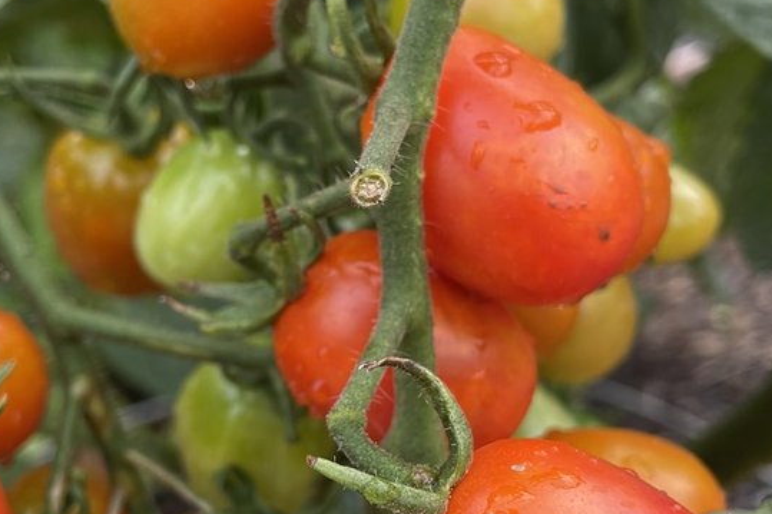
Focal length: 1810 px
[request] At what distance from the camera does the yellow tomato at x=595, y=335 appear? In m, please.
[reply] 0.254 metres
